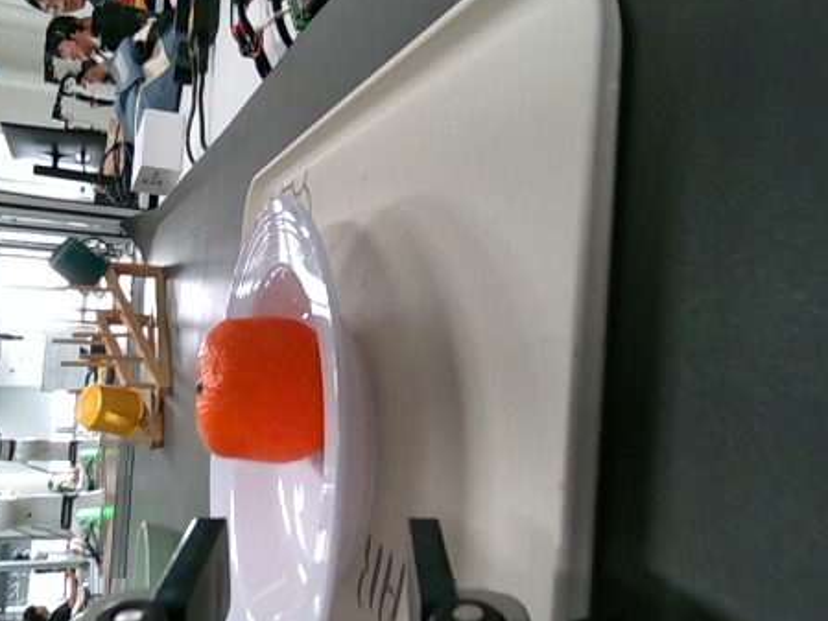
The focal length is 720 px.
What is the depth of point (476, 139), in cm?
22.1
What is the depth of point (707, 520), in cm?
13.0
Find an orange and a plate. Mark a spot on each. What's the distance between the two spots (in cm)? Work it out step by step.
Orange: pixel (260, 395), depth ≈ 29.1 cm
Plate: pixel (297, 515), depth ≈ 33.2 cm
Offset in the image plane ≈ 6.2 cm
Depth offset = 33.2 - 29.1 = 4.1 cm
Distance = √(offset in the image plane² + depth offset²) = √(6.2² + 4.1²) = 7.4 cm
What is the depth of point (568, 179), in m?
0.176
